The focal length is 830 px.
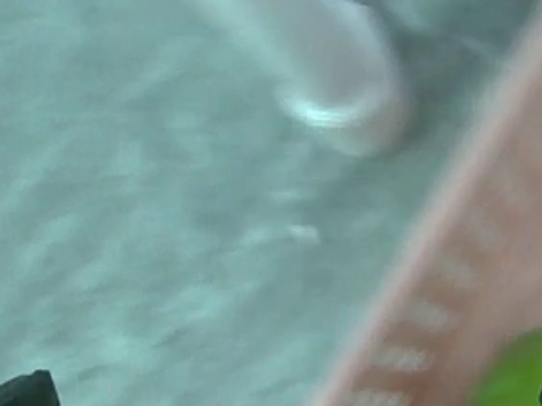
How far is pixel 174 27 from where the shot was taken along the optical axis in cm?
34.5

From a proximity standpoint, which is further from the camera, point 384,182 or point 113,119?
point 113,119

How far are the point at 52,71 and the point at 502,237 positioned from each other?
8.21 inches

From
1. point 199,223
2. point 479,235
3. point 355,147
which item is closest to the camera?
point 479,235

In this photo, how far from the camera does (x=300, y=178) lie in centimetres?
31.1

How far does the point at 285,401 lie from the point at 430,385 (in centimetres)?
5.8

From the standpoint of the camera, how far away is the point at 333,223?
303mm

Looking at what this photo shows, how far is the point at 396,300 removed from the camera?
0.684 feet

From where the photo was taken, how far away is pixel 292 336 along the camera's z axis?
29.9 cm

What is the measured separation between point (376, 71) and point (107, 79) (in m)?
0.14

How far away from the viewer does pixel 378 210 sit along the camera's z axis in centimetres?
29.7

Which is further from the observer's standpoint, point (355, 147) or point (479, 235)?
point (355, 147)

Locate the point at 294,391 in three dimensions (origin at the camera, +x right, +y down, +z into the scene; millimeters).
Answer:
(9, 68, 294)

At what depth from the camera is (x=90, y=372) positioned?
32.7 cm

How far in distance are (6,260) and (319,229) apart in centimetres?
13.7

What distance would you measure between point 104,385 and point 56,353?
26 mm

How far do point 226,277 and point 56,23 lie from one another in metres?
0.14

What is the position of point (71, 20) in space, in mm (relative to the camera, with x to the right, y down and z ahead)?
(-83, -76, 364)

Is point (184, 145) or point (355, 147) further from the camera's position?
point (184, 145)

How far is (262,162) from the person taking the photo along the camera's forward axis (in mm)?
318

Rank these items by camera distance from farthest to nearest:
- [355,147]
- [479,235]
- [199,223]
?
[199,223]
[355,147]
[479,235]

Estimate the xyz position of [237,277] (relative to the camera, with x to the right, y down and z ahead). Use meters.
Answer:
(-0.012, 0.028, 0.312)

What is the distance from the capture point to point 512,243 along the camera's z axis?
0.26m
